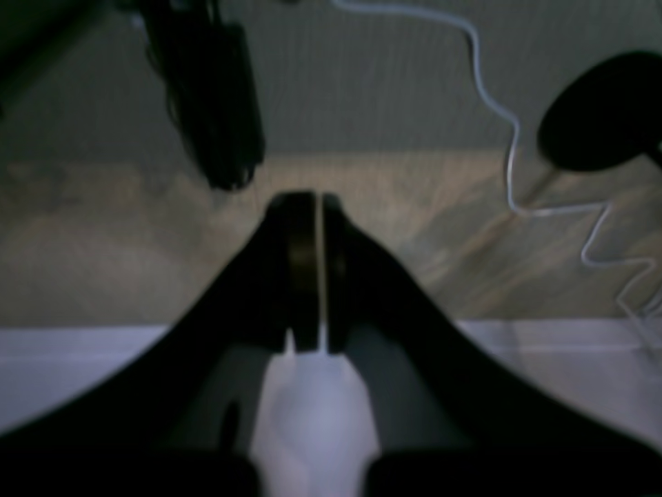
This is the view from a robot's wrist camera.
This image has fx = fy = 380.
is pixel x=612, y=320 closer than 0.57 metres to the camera no
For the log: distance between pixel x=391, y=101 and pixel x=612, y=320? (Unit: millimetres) 1115 millimetres
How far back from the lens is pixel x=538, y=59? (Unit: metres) 0.556 metres
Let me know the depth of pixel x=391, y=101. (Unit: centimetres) 58.9 centimetres
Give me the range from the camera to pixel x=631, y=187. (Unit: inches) 30.8 inches
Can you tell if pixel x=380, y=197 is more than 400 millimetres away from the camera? yes
